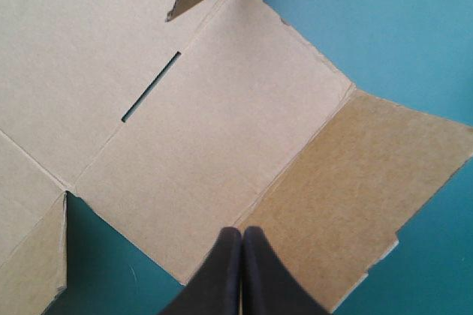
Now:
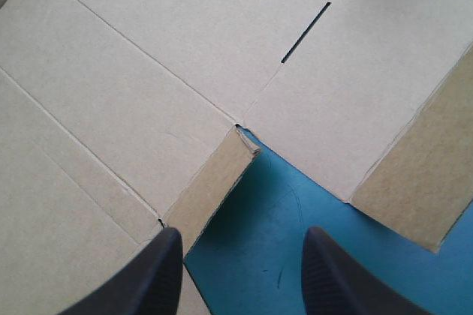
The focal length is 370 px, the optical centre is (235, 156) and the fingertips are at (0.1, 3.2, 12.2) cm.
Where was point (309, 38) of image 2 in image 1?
[155, 95]
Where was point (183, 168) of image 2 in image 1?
[2, 237]
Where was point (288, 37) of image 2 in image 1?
[130, 88]
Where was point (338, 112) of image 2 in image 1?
[183, 182]
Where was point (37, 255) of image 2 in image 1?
out of view
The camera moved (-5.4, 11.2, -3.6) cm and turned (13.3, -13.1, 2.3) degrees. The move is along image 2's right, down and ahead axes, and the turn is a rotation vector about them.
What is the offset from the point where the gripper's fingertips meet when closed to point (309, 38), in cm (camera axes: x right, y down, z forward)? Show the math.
Match in image 1: (155, 95)
Lens distortion: small
With the camera's turn undone = (155, 95) rotated by (-13.3, 13.1, -2.3) degrees = (241, 184)
Shift in y = 184 - 38 = 146 px
Pixels from centre = 184 - 156 = 28 px
Depth = (focal length * move down - pixels from centre * move ahead) / shift = (370 * 11.2 - 28 * (-3.6)) / 146 = (4144 - (-100.8)) / 146 = 4244.8 / 146 = 29.1 cm
Right of the camera = (x - centre x) * depth / focal length = (309 - 235) * 29.1 / 370 = 5.8 cm
Down from the camera = (y - centre y) * depth / focal length = (38 - 156) * 29.1 / 370 = -9.3 cm
Offset = (right, down, depth) - fingertips = (5.8, -9.3, 29.1) - (0.1, 3.2, 12.2) = (5.7, -12.5, 16.9) cm
Is that point where the fingertips would close? no
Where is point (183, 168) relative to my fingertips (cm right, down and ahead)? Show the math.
Match in image 1: (2, 237)
Lens distortion: small
With the camera's turn undone = (2, 237) rotated by (-13.3, 13.1, -2.3) degrees = (99, 327)
Shift in y = 327 - 168 = 159 px
Pixels from centre = 327 - 156 = 171 px
Depth = (focal length * move down - pixels from centre * move ahead) / shift = (370 * 11.2 - 171 * (-3.6)) / 159 = (4144 - (-615.6)) / 159 = 4759.6 / 159 = 29.9 cm
Right of the camera = (x - centre x) * depth / focal length = (183 - 235) * 29.9 / 370 = -4.2 cm
Down from the camera = (y - centre y) * depth / focal length = (168 - 156) * 29.9 / 370 = 1.0 cm
Offset = (right, down, depth) - fingertips = (-4.2, 1.0, 29.9) - (0.1, 3.2, 12.2) = (-4.3, -2.2, 17.7) cm
Is that point where the fingertips would close? no
